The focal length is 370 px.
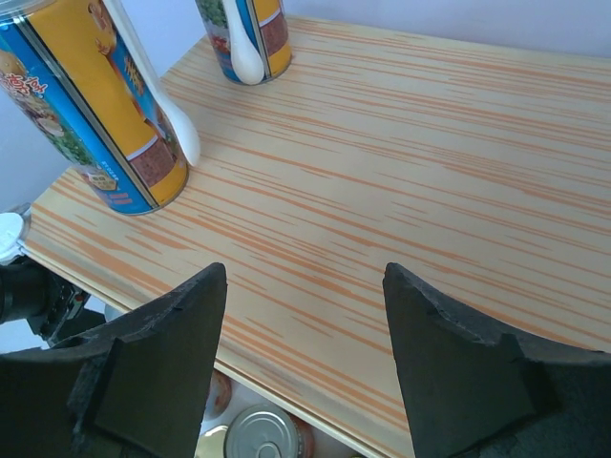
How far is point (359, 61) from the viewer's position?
311 millimetres

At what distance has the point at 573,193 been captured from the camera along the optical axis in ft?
0.709

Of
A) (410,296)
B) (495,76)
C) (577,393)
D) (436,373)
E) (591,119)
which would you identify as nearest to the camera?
(577,393)

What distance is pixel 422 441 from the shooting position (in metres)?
0.102

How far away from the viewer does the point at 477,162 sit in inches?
9.37

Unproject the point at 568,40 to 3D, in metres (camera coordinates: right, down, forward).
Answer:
(0.296, -0.215, 0.421)

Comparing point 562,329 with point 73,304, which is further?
point 73,304

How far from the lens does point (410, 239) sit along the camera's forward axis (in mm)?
217

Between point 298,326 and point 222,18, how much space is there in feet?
0.735

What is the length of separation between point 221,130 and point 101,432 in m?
0.258

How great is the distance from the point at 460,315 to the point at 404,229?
13.2 cm

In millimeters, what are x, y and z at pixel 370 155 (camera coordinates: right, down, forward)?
(43, -51, 256)

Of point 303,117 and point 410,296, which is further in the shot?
point 303,117

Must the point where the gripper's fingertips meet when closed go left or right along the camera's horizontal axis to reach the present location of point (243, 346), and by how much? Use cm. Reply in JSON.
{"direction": "left", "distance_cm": 3.2}

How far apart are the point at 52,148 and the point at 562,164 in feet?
2.588

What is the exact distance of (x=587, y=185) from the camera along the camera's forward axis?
0.217m

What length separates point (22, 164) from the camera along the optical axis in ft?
2.130

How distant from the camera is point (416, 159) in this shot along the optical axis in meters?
0.247

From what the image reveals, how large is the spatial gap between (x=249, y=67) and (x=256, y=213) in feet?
0.414

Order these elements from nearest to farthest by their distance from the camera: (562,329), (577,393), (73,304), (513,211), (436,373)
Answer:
(577,393)
(436,373)
(562,329)
(513,211)
(73,304)

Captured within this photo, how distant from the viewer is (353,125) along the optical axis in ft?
0.896

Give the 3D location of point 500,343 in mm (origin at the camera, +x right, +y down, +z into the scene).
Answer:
(38, 22, 72)

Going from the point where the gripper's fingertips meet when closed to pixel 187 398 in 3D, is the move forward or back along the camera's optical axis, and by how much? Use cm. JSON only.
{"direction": "back", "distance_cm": 4.9}

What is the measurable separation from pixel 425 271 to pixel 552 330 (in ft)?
0.213

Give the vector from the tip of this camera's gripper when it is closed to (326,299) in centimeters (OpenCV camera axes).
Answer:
(1.2, 2.2, 5.5)

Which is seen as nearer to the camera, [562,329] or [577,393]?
[577,393]

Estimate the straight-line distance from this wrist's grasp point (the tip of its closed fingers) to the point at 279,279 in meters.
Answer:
0.068
